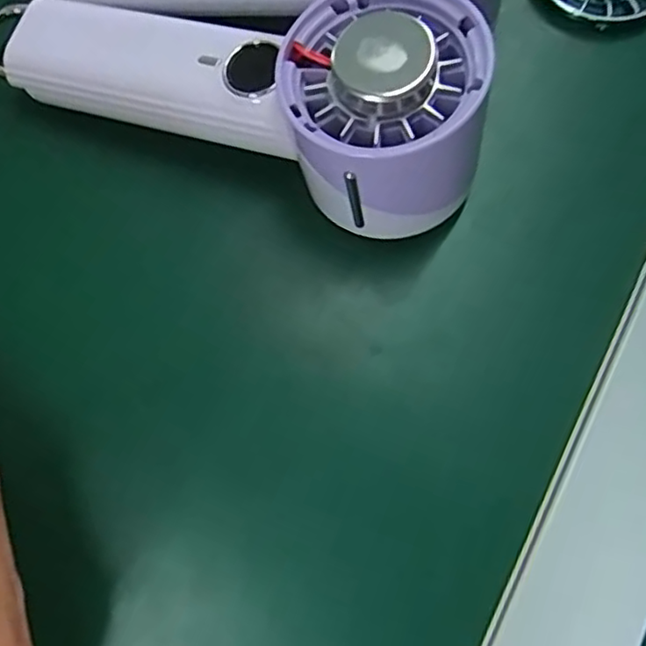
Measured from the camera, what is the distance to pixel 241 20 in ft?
0.75

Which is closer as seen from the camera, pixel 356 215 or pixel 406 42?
pixel 406 42

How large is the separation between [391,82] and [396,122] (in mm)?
13

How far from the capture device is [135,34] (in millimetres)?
229

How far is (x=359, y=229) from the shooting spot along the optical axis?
22.8 centimetres

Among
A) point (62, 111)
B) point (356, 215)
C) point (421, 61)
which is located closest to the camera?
point (421, 61)

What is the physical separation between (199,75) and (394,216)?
0.08 meters

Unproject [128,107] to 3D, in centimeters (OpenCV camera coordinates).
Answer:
(-7.1, -7.9, 22.6)

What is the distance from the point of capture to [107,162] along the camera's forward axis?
26.6 centimetres

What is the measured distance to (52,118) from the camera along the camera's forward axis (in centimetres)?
25.2

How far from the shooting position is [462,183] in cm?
21.9

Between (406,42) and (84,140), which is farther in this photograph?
(84,140)

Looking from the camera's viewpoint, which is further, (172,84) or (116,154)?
(116,154)

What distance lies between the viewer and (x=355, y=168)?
18.5cm

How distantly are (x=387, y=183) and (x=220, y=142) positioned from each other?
0.231 feet

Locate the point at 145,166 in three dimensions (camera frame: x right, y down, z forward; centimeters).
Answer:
(-7.4, -6.6, 26.1)

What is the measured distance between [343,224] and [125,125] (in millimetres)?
92

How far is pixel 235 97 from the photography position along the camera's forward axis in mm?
209

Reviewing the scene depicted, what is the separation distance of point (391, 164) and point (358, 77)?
0.089ft

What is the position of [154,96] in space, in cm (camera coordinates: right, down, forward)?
(-5.9, -8.0, 21.9)

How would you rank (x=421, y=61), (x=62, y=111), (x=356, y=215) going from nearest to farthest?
(x=421, y=61) → (x=356, y=215) → (x=62, y=111)

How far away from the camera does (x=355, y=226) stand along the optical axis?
0.23 metres

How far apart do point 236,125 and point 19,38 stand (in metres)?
0.10
